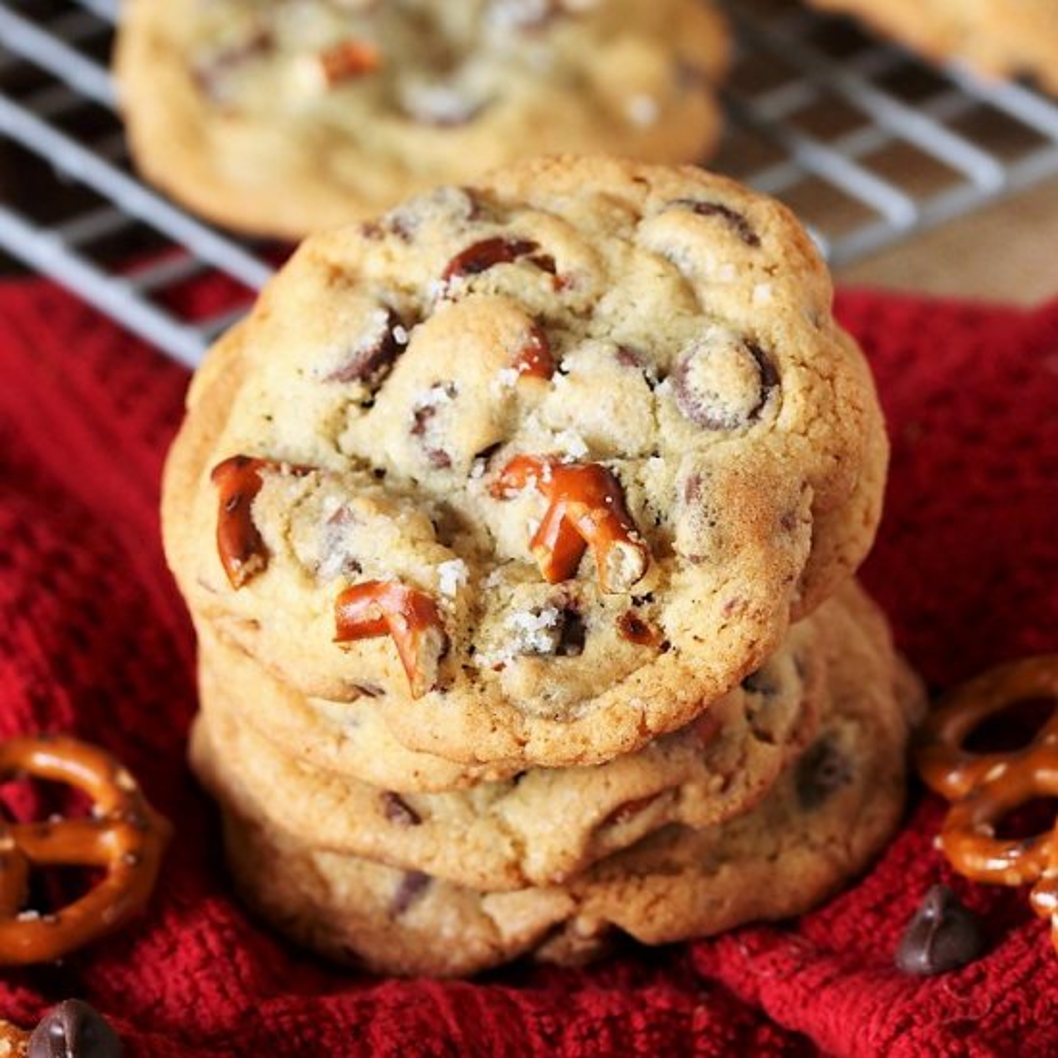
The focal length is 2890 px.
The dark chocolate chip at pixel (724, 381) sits 0.31 m from the camera.
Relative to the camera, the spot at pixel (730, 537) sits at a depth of 0.30 m.
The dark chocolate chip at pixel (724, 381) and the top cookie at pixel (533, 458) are 0.02 m apart.
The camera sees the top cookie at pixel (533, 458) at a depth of 0.31 m.
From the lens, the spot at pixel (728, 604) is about 0.30 m away.
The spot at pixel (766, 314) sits 0.31 m from the camera.
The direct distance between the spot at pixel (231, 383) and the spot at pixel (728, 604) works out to 0.07 m.
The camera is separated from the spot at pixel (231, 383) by 0.33 m.
